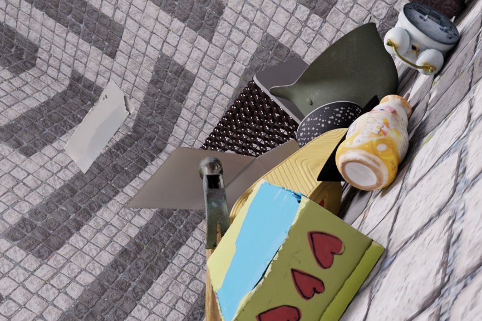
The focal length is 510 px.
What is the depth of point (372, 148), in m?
0.485
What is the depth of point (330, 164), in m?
0.591
